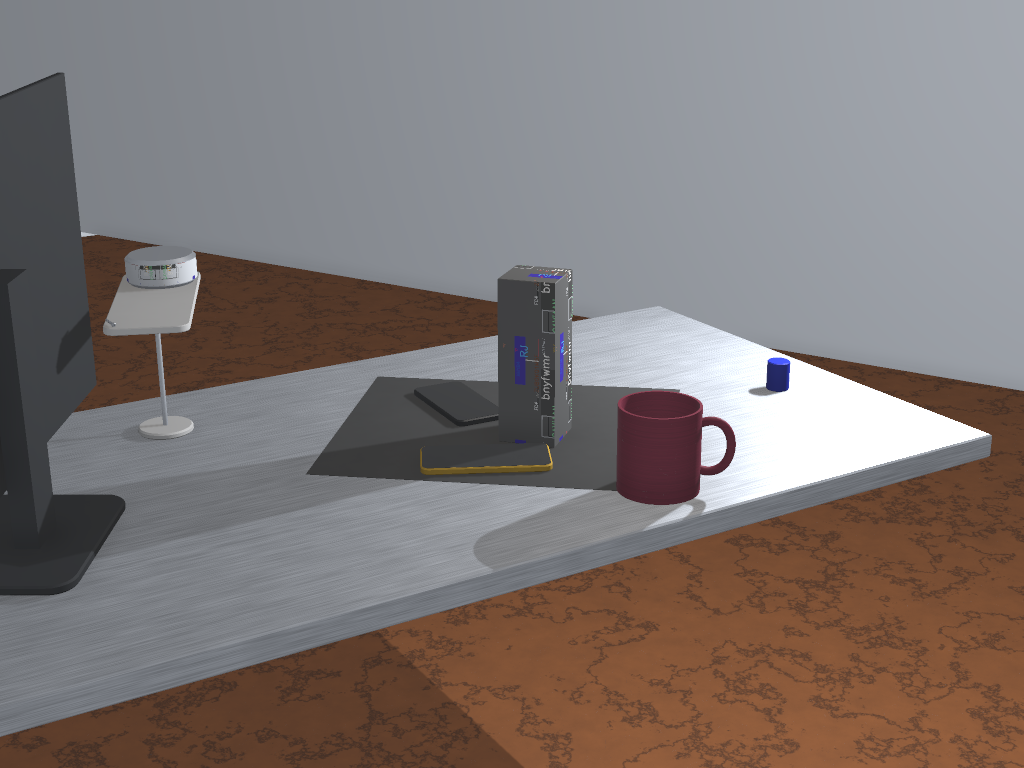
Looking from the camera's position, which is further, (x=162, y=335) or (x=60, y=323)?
(x=162, y=335)

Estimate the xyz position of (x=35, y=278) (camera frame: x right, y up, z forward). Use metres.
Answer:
(-0.493, 0.109, 1.511)

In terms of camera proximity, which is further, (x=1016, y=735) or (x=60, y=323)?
(x=1016, y=735)

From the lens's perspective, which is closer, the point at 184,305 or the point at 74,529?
the point at 74,529

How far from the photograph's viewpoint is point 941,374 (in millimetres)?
4280

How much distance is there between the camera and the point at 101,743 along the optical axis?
2.483m

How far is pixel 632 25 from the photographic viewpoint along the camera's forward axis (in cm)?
450.3

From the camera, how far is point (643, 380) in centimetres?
194.8

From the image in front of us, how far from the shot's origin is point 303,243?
17.980 feet

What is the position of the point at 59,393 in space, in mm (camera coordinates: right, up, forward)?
(-492, -10, 1588)

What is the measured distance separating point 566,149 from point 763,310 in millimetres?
835

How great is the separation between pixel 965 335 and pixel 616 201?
3.865ft

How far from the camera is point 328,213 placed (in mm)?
5373

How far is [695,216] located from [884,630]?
200.4cm

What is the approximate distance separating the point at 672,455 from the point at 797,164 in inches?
116.92

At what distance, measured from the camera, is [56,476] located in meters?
1.644

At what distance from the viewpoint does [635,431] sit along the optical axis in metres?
1.542
